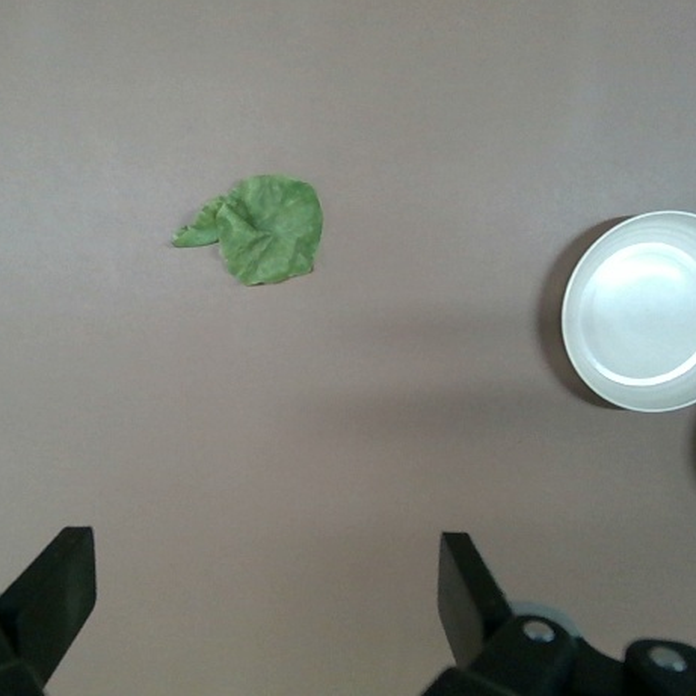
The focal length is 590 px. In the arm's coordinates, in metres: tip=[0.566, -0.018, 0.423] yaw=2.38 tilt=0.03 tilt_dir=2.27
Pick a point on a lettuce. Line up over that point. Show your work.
Lettuce: at (264, 228)
Where the gripper would land: (283, 363)
Error right in the picture ≈ -0.015 m
Error up in the picture ≈ 0.133 m
Picture right, in the arm's axes = (cos(yaw), sin(yaw)) = (cos(2.38), sin(2.38)) = (-0.724, 0.690)
Picture up, in the arm's axes = (-sin(yaw), cos(yaw)) = (-0.690, -0.724)
Move = error right · picture right + error up · picture up = -0.015 · (-0.724, 0.690) + 0.133 · (-0.690, -0.724) = (-0.081, -0.107) m
Goal = tip + move = (0.566, -0.018) + (-0.081, -0.107) = (0.485, -0.125) m
Length of the move = √((-0.081)² + (-0.107)²) = 0.134 m
Already lined up (within 0.02 m)? 0.134 ≥ 0.02, so no
